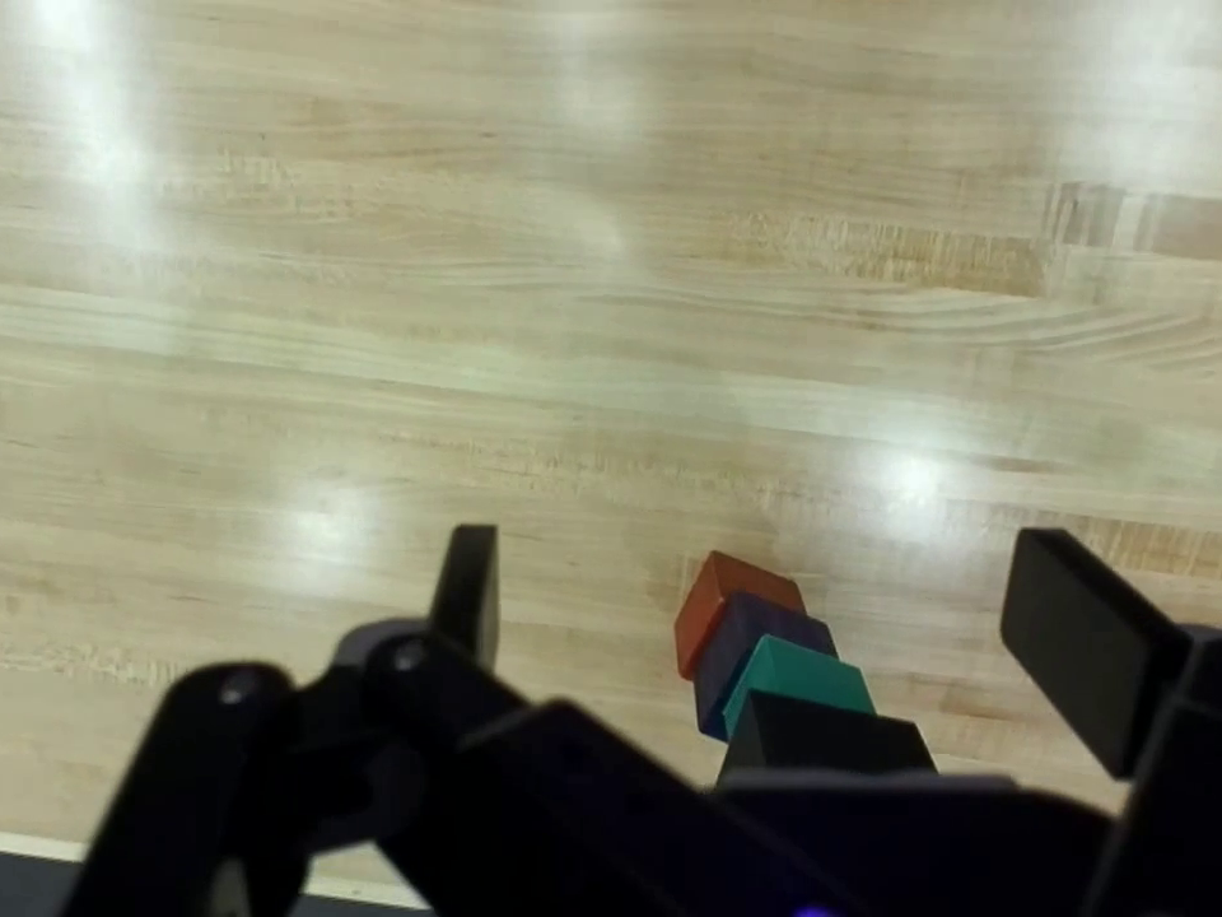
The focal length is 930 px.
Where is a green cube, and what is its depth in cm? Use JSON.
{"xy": [789, 670], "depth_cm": 38.1}
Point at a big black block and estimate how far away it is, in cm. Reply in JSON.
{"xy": [794, 734], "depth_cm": 34.0}
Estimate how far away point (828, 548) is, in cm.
49.0
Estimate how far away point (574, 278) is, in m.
0.447
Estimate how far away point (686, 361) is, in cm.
45.8
